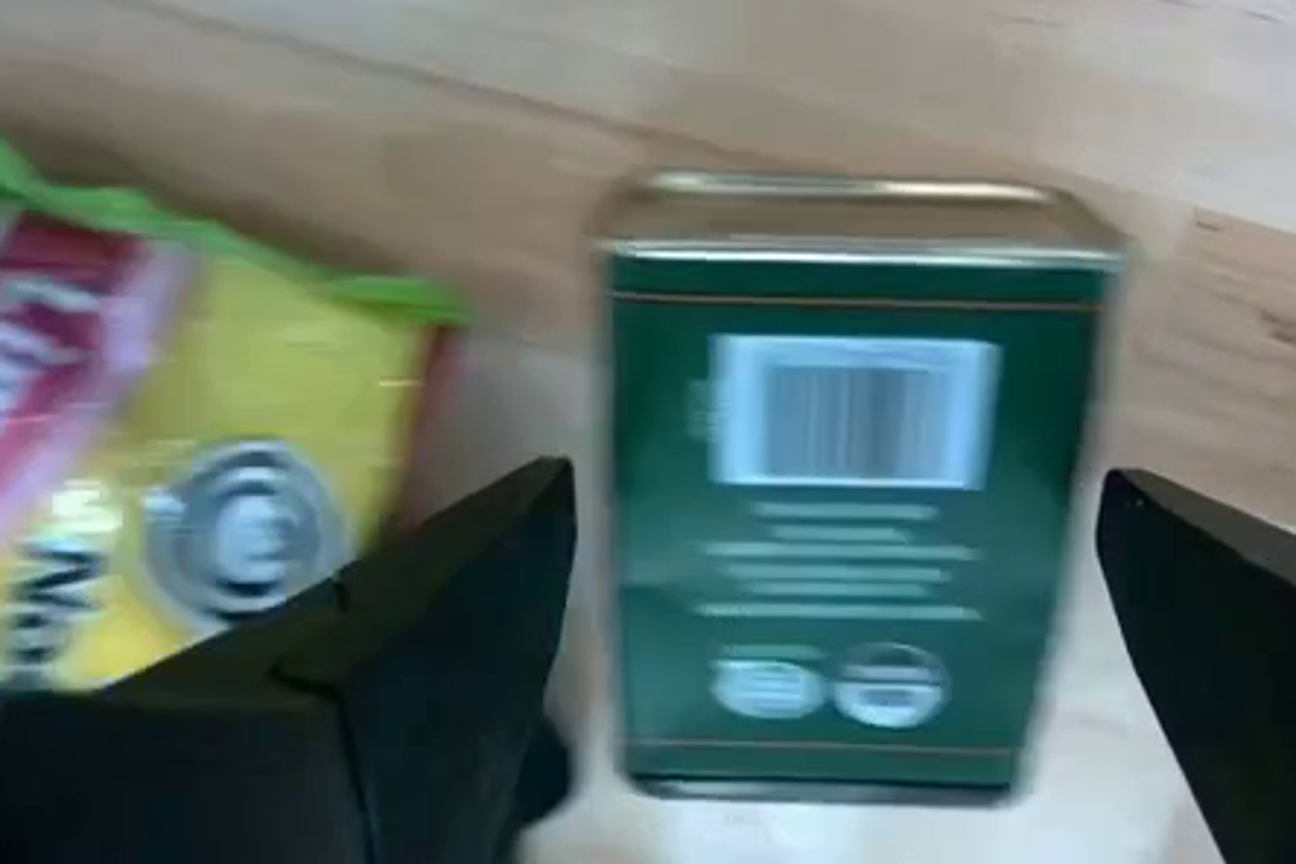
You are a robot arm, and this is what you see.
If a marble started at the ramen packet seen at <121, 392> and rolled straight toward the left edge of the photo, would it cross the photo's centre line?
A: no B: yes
A

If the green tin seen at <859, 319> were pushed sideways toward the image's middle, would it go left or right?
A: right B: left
B

